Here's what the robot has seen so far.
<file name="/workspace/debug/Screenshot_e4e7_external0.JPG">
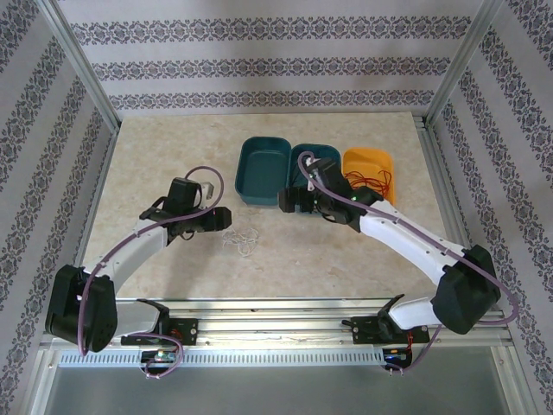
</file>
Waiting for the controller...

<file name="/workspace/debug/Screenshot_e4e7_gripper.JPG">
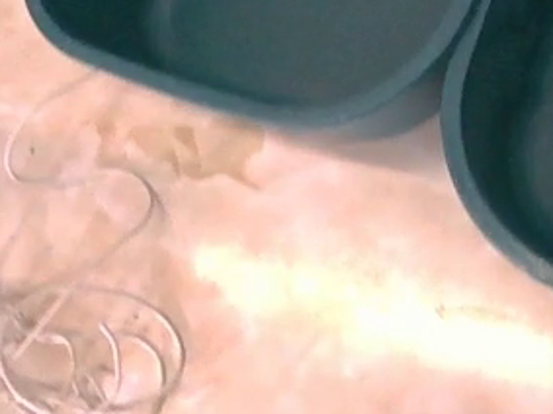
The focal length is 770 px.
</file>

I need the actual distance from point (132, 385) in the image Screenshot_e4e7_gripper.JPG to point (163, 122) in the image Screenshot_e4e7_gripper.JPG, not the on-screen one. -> 10.1 centimeters
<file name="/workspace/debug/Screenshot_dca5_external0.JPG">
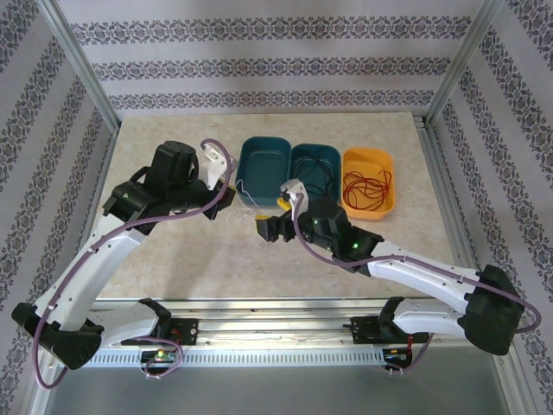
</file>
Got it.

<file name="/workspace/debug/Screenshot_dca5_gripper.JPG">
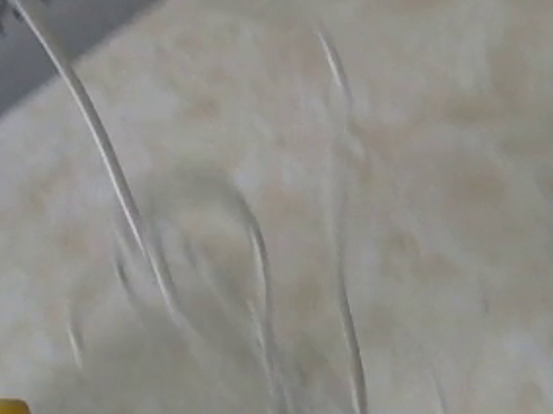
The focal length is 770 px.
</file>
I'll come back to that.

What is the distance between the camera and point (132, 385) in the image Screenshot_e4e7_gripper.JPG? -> 29.8 centimeters
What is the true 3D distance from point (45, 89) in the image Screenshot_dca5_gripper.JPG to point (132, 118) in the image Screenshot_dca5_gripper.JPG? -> 11.4 centimeters
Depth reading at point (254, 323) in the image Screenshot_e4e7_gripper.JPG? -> 28.2 centimeters
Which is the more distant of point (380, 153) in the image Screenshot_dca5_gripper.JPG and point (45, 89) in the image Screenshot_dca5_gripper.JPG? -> point (45, 89) in the image Screenshot_dca5_gripper.JPG
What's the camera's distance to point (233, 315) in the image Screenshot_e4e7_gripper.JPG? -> 28.6 centimeters
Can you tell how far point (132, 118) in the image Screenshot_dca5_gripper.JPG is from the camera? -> 56.7 centimeters
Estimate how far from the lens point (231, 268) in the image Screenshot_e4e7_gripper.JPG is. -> 29.0 centimeters
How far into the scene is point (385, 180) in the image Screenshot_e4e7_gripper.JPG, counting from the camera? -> 27.2 centimeters
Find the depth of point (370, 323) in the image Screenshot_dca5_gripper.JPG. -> 37.6 centimeters
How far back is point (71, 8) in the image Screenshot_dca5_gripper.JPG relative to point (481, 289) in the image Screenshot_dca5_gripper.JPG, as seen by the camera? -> 32.0 centimeters
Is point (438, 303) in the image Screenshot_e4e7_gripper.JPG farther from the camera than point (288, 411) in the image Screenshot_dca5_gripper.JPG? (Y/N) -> N
